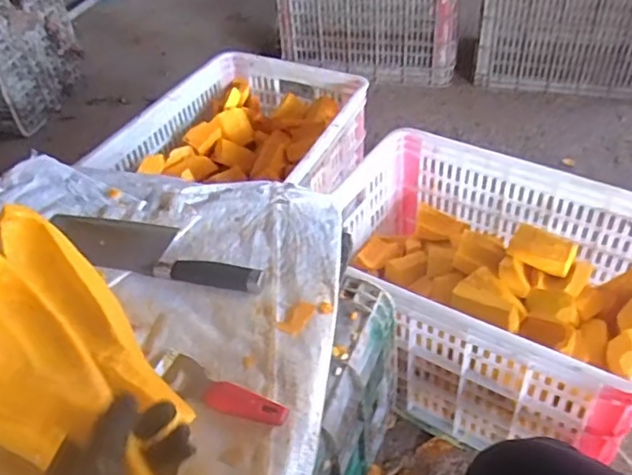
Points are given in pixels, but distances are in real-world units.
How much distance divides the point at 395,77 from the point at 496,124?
0.381m

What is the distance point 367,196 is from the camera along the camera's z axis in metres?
1.069

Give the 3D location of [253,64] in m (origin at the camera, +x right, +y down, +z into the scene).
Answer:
(-0.139, -0.384, 1.346)

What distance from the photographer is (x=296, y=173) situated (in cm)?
104.8

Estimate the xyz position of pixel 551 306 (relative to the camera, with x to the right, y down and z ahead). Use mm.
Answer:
(377, 111, 919)

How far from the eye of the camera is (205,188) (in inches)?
33.45

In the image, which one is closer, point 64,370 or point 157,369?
point 64,370

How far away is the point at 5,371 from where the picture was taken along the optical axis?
0.479 metres

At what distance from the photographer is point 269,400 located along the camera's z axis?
58.7 cm

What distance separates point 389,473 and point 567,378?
0.340 meters

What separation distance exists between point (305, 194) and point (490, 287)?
346mm

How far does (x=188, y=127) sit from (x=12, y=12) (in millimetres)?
665

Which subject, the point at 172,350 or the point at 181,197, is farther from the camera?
the point at 181,197

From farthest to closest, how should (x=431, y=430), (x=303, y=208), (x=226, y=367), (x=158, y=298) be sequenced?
(x=431, y=430) > (x=303, y=208) > (x=158, y=298) > (x=226, y=367)

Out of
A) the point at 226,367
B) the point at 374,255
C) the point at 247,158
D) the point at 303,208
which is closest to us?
the point at 226,367

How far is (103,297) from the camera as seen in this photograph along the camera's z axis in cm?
66.9

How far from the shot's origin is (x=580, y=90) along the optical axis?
1.694 metres

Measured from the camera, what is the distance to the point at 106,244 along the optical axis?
0.758 meters

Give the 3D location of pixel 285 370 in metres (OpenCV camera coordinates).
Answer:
(-0.032, 0.141, 0.616)

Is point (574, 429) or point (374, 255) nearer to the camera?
point (574, 429)

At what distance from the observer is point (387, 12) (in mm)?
1719

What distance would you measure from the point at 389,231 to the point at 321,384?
61.6 cm

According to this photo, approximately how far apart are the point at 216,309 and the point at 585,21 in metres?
1.433
